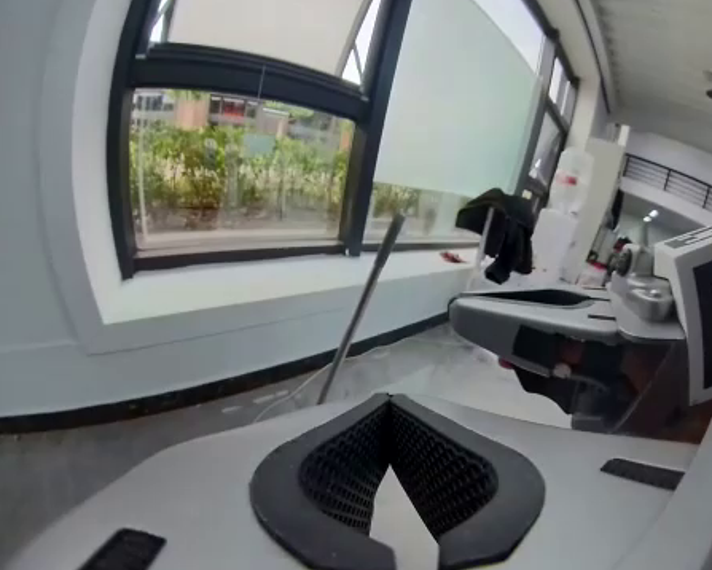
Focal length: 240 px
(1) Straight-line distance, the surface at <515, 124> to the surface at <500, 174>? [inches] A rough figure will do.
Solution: 16
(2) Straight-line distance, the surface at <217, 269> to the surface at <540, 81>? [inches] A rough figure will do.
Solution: 105
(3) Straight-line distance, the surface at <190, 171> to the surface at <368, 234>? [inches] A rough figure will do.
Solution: 33
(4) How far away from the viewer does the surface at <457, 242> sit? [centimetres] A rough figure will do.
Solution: 156
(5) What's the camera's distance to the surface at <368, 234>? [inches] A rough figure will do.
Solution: 48
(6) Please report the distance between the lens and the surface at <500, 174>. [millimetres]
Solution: 1558
